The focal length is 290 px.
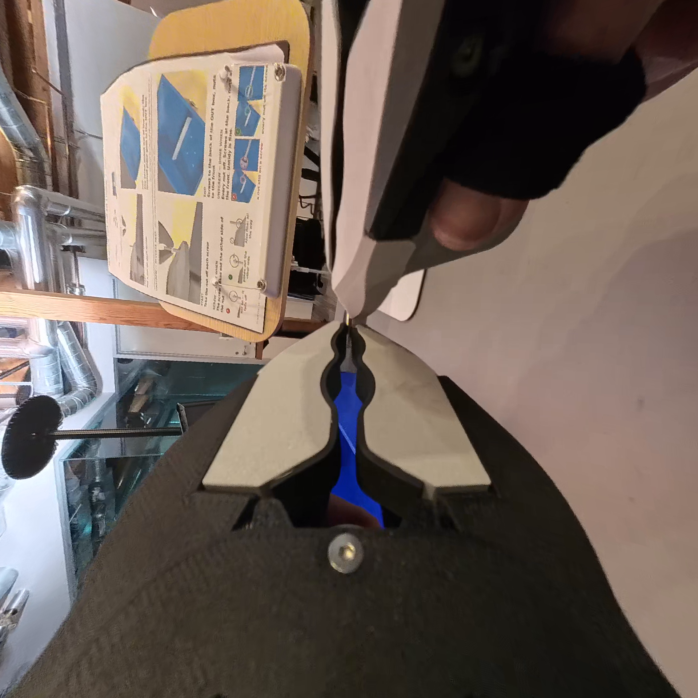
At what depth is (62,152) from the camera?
10.558ft

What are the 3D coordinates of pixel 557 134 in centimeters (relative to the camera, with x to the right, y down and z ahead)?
(4.0, -4.1, 5.6)

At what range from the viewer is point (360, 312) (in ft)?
0.378

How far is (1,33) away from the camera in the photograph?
235.7cm

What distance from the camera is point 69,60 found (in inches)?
123.61

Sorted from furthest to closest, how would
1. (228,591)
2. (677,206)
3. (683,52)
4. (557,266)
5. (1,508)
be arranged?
(1,508), (557,266), (677,206), (683,52), (228,591)

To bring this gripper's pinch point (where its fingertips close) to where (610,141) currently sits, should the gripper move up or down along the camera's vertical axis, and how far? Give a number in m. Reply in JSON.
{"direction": "up", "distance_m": 0.111}

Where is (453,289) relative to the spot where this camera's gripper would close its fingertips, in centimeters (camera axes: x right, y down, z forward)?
(10.4, -4.9, 14.8)

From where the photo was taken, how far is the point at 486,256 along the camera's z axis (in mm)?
254

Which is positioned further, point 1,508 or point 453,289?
point 1,508

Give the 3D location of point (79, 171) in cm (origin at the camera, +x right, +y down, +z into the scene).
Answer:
(-316.7, -208.0, 343.6)

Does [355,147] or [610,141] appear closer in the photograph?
[355,147]

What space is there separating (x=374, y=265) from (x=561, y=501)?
7.1 centimetres

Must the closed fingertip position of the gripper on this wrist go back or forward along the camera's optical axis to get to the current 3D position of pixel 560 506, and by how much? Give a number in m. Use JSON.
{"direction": "back", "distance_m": 0.083}

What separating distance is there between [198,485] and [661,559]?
0.210 m

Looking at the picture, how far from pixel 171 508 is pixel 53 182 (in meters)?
4.839

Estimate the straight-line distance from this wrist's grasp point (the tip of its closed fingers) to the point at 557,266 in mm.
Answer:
156

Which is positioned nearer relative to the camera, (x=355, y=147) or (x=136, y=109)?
(x=355, y=147)

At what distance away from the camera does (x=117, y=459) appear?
4906 millimetres

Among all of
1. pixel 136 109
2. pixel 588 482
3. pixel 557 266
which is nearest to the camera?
pixel 588 482

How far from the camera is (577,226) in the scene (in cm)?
18.5

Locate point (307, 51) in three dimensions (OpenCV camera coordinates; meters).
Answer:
(-0.038, -0.272, 0.269)

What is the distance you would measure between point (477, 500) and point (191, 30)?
19.54 inches

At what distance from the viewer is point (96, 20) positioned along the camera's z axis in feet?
10.227

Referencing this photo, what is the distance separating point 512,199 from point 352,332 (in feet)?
0.234

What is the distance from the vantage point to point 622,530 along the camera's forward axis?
0.154 m
